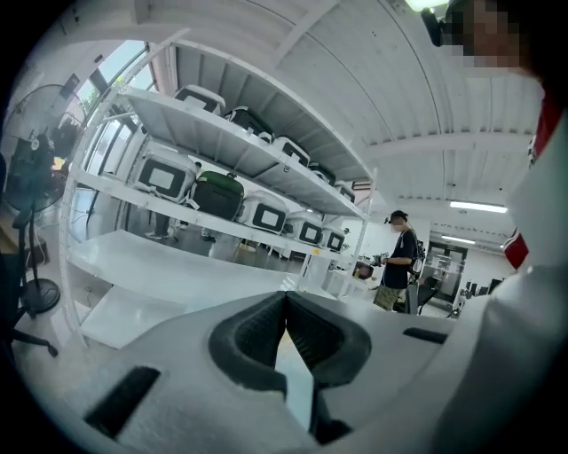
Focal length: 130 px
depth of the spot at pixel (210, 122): 45.0 centimetres
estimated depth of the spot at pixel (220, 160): 98.6 centimetres
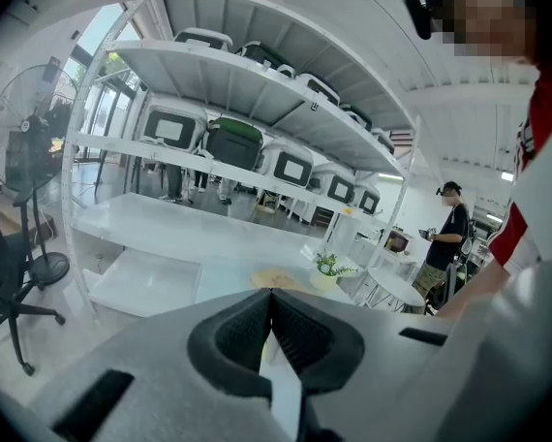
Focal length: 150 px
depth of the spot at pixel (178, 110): 47.5 centimetres
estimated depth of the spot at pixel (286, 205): 411.1 centimetres
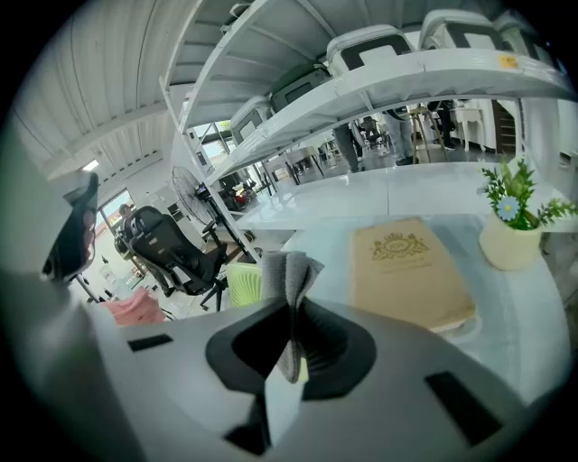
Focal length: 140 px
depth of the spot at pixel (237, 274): 16.7 centimetres
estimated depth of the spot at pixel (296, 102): 29.0 centimetres
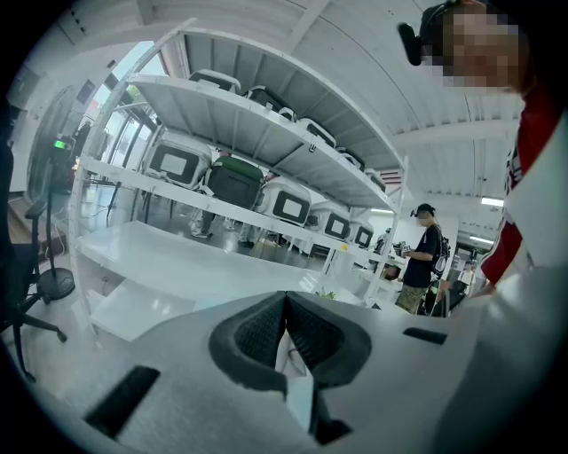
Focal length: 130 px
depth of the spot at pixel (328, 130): 75.5 centimetres
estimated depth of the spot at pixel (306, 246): 367.2 centimetres
